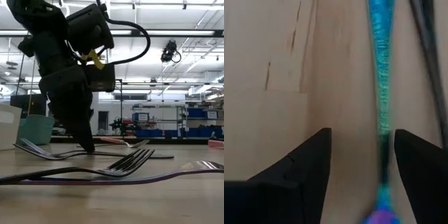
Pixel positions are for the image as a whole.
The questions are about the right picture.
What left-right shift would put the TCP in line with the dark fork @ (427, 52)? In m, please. Right by 0.033 m.
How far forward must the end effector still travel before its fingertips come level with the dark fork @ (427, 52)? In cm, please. 2.3 cm.
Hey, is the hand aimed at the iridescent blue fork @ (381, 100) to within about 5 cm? Yes.
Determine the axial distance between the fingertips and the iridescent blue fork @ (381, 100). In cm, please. 1.1 cm.
